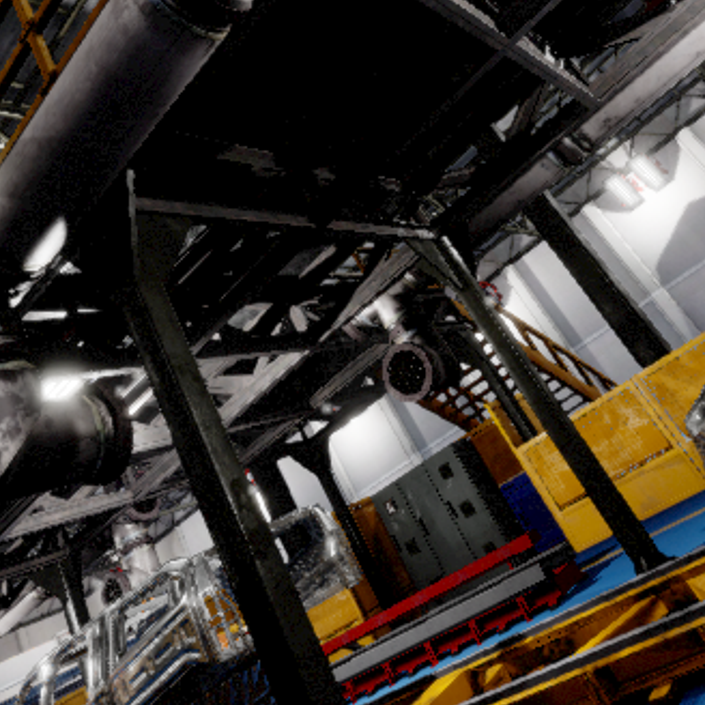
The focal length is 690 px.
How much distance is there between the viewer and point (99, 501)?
9816 millimetres

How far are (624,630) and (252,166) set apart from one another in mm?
3912

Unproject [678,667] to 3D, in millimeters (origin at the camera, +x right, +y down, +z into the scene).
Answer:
(1497, 1397, 3611)

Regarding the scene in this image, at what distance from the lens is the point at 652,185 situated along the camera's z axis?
78.1 ft

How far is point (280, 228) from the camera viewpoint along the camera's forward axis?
16.6ft

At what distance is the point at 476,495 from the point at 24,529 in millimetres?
7086

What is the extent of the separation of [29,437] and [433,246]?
430cm

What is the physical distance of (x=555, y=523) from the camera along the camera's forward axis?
11006 millimetres

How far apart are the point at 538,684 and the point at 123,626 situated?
3.38 m

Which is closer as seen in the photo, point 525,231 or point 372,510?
point 372,510

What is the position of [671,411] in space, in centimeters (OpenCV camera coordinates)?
(405, 64, 928)

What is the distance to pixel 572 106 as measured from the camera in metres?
6.06

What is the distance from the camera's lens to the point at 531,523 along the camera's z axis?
442 inches

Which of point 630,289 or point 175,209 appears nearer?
point 175,209

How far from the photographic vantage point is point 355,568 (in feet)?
21.3

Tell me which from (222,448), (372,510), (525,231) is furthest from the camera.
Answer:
(525,231)

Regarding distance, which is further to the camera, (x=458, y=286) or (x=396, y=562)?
(x=396, y=562)

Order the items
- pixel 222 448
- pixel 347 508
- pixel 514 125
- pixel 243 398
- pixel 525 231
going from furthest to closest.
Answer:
pixel 525 231 → pixel 347 508 → pixel 243 398 → pixel 514 125 → pixel 222 448

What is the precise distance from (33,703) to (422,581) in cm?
3432

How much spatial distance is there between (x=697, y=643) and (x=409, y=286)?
4.51 meters

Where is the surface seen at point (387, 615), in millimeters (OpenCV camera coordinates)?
(416, 3181, 9537)

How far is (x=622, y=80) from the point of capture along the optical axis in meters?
5.77

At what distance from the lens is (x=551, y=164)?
21.0 ft
